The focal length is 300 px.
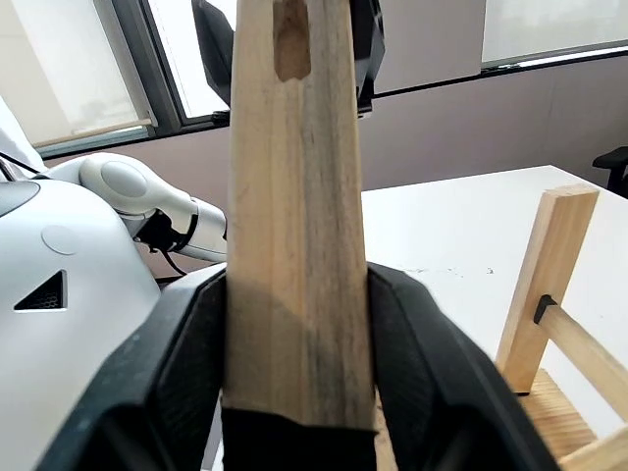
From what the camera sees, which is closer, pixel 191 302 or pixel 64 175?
pixel 191 302

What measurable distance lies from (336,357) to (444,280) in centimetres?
47.8

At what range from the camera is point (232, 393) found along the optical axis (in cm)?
8.0

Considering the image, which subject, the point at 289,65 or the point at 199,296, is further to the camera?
the point at 289,65

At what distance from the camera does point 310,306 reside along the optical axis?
8.1cm

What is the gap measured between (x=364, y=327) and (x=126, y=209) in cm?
35.0

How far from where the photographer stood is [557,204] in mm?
214

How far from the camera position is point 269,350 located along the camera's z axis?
3.16 inches

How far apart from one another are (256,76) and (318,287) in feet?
0.241

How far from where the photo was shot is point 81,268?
0.822 ft

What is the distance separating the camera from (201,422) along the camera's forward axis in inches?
2.71

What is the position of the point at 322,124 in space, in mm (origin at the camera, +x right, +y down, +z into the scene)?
(4, -40, 93)

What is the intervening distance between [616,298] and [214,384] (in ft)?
1.830

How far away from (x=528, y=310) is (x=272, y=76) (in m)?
0.281

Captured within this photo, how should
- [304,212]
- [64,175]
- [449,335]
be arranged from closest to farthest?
[449,335] → [304,212] → [64,175]

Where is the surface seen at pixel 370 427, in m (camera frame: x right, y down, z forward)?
(0.016, 0.044, 0.076)

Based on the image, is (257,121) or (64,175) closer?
(257,121)

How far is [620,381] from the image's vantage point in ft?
0.625

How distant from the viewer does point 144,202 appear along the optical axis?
352mm

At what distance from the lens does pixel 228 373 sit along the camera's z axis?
8.1 centimetres

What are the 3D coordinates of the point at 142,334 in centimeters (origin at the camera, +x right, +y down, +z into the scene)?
(-3.4, 1.7, 6.2)

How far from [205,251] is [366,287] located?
1.265 feet

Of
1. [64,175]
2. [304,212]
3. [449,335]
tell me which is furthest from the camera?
[64,175]
